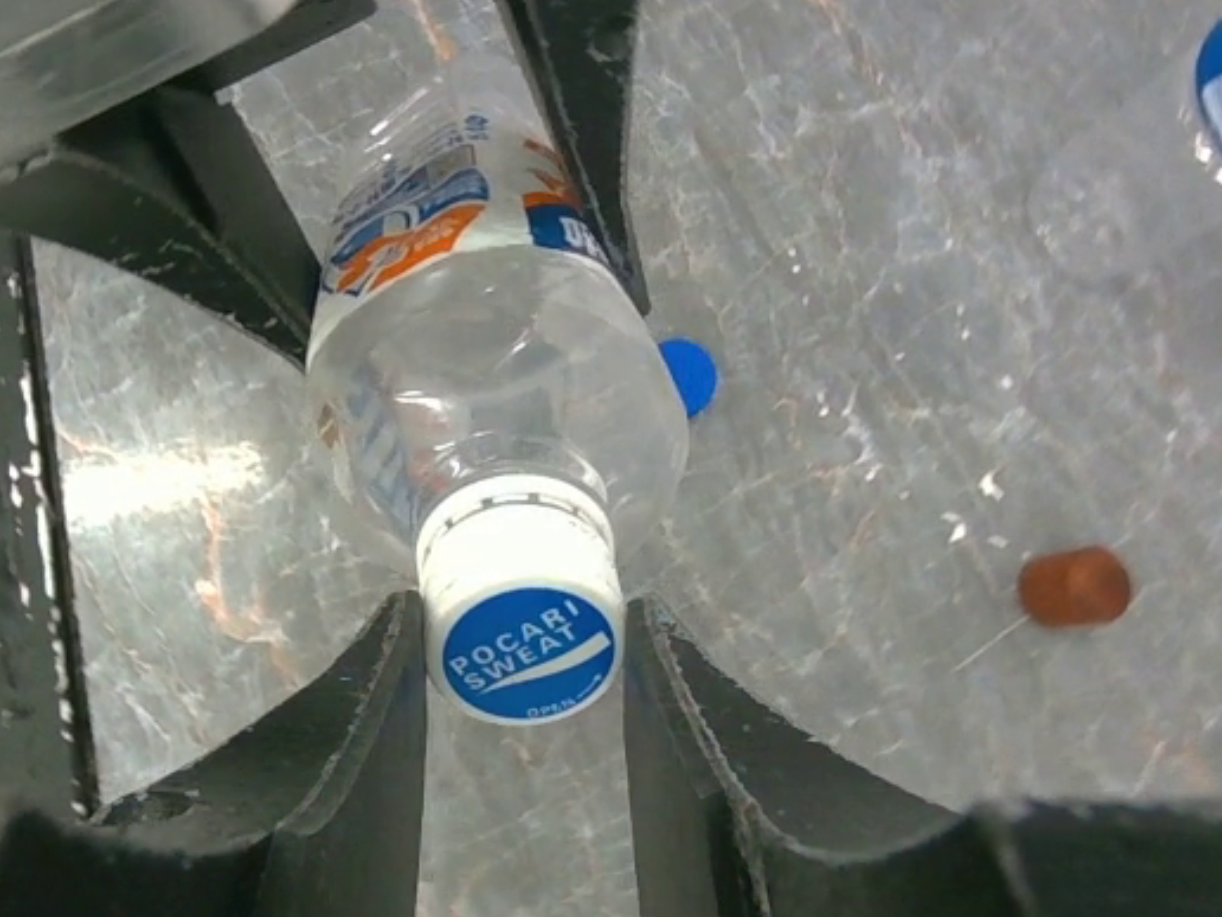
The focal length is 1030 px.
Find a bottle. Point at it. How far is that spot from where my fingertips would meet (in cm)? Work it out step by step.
Where the fingertips would meet: pixel (528, 614), depth ≈ 15.0 cm
Bottle: pixel (491, 394), depth ≈ 16.6 cm
Forward = object depth − fingertip depth = 16.6 − 15.0 = 1.6 cm
Right of the fingertips ≈ -0.6 cm
Down from the fingertips ≈ -3.4 cm
Straight-line distance = √(forward² + right² + down²) = √(1.6² + (-0.6)² + (-3.4)²) = 3.8 cm
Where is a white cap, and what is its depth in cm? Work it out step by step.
Pixel: (519, 584)
Opposite edges: (427, 609), (620, 588)
Size in the image = √((620 − 427)² + (609 − 588)²) = 194 px
Real size ≈ 2.7 cm
Depth = focal length × real size / size in the image = 1030 × 2.7 / 194 = 14.3 cm
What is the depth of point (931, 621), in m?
0.40
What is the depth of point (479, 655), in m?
0.11
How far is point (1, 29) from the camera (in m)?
0.08
